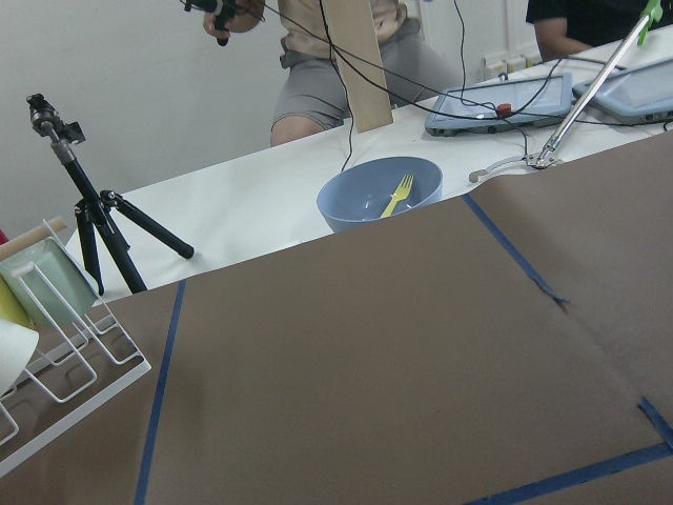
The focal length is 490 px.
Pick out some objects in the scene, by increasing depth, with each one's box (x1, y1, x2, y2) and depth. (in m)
1. white cup: [0, 319, 39, 396], 0.444 m
2. wooden rolling pin: [0, 217, 66, 261], 0.477 m
3. white wire dish rack: [0, 231, 150, 478], 0.511 m
4. light green cup: [0, 237, 97, 327], 0.514 m
5. black tripod: [26, 94, 195, 295], 0.752 m
6. yellow fork: [381, 174, 413, 218], 0.807 m
7. blue bowl: [317, 157, 443, 233], 0.815 m
8. wooden board: [323, 0, 392, 132], 1.075 m

